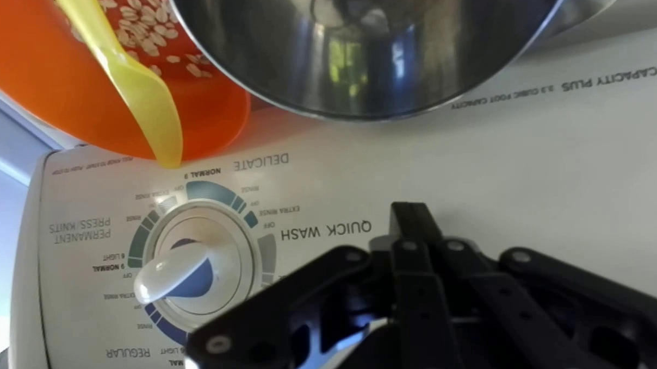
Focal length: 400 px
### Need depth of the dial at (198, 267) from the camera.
Roughly 0.194 metres.

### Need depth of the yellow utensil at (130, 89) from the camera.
Roughly 0.175 metres.

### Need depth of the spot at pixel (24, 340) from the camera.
Roughly 0.244 metres.

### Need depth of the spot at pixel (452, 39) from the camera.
Roughly 0.144 metres.

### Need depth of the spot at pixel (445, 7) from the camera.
Roughly 0.139 metres.

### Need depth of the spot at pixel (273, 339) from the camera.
Roughly 0.088 metres.

